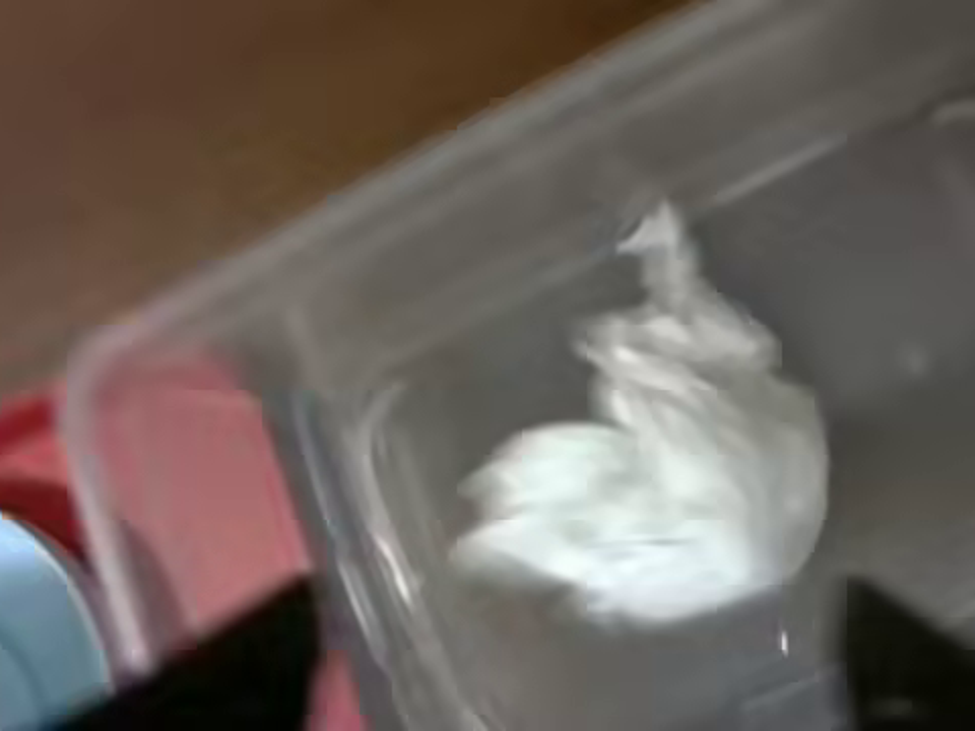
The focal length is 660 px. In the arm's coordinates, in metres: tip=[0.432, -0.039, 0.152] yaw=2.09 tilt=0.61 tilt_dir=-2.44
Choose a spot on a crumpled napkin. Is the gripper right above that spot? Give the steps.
Crumpled napkin: pixel (646, 478)
Where the gripper would land: (629, 532)
Offset right in the picture ≈ 0.006 m
Offset up in the picture ≈ 0.017 m
Picture right, in the arm's axes = (cos(yaw), sin(yaw)) = (cos(2.09), sin(2.09)) = (-0.496, 0.868)
Picture up, in the arm's axes = (-sin(yaw), cos(yaw)) = (-0.868, -0.496)
Move = offset right * picture right + offset up * picture up = 0.006 * (-0.496, 0.868) + 0.017 * (-0.868, -0.496) = (-0.018, -0.003) m
New position = tip + move = (0.432, -0.039) + (-0.018, -0.003) = (0.414, -0.042) m
Length of the move = sqrt((-0.018)^2 + (-0.003)^2) = 0.018 m
Lined up (within 0.02 m)? 0.018 < 0.02, so yes
